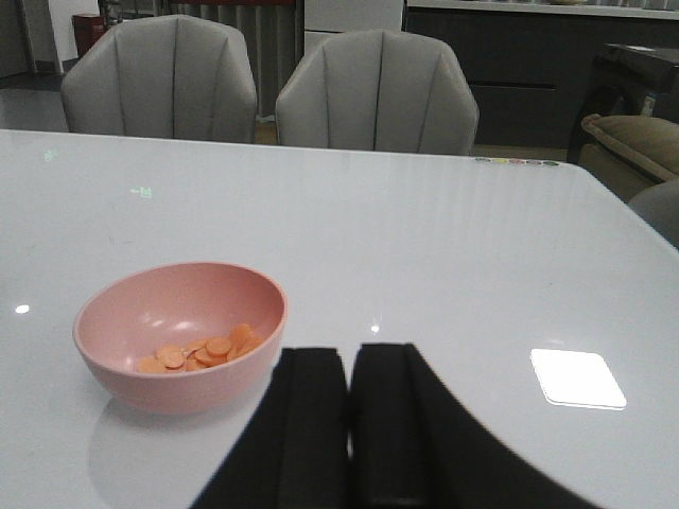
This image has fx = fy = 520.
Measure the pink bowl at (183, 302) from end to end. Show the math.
Physical span ≈ 12.2 cm
Edge pixels: (74, 338), (280, 338)
Span in the image = 280 − 74 = 206 px
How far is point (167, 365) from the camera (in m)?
0.37
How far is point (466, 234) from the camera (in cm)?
61.5
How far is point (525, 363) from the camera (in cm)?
40.8
